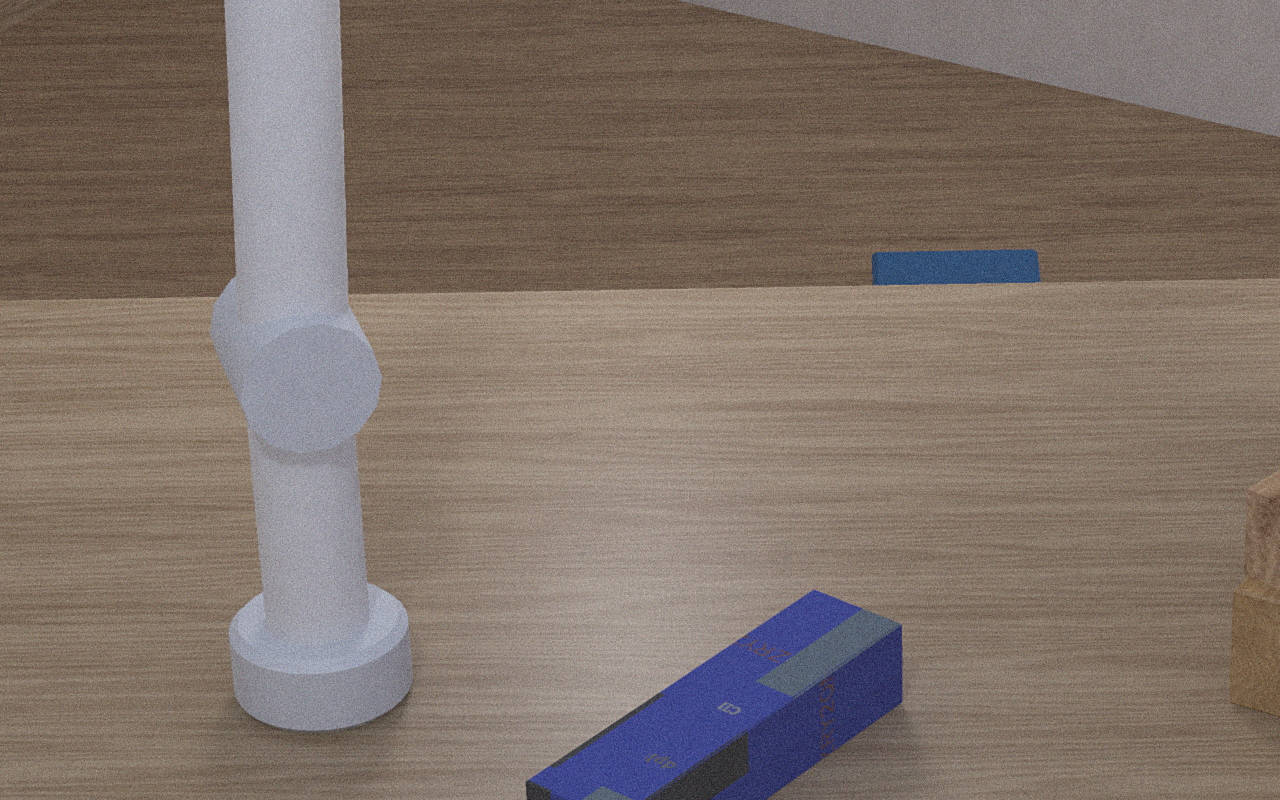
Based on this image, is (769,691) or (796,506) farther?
(796,506)

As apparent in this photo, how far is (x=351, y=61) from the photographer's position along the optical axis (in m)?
4.597

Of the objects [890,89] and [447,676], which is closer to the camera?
[447,676]

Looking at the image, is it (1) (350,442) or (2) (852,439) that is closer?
(1) (350,442)

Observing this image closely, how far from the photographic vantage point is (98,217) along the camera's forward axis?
13.990 feet

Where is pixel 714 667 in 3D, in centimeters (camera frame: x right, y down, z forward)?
(3.0, 10.6, 162.6)

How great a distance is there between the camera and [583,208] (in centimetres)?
423.9

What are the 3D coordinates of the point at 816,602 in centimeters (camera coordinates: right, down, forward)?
(7.2, 8.3, 166.7)

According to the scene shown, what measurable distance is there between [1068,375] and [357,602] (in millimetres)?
414

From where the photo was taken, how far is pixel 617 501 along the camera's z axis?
182.4cm

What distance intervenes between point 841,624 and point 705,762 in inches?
4.35

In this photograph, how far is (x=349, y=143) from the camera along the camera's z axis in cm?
440.3

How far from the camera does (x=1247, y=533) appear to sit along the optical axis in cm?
163.4

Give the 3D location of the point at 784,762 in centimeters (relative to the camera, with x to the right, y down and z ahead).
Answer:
(5.7, 14.3, 161.3)

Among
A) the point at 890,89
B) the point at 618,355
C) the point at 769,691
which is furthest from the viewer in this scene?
the point at 890,89

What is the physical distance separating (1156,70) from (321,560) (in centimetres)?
285.5

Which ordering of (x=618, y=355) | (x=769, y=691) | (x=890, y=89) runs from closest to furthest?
(x=769, y=691) < (x=618, y=355) < (x=890, y=89)

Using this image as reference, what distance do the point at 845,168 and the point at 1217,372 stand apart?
2.403 meters

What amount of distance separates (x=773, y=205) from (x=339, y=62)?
8.794ft

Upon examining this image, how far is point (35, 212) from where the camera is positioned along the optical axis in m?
4.281

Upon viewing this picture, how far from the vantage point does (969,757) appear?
5.357 ft

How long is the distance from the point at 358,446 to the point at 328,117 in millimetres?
344

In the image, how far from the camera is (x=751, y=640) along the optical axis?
1.643 meters
